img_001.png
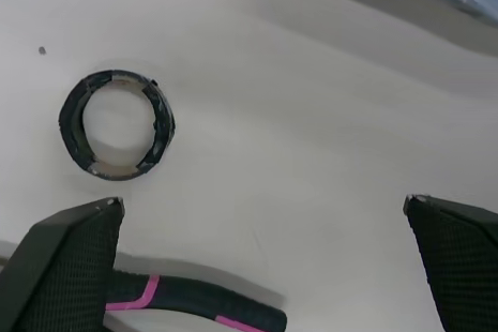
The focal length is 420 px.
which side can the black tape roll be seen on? left
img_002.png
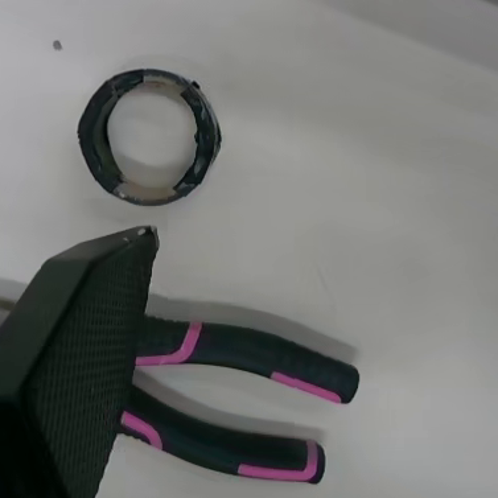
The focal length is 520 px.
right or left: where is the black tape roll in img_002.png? left
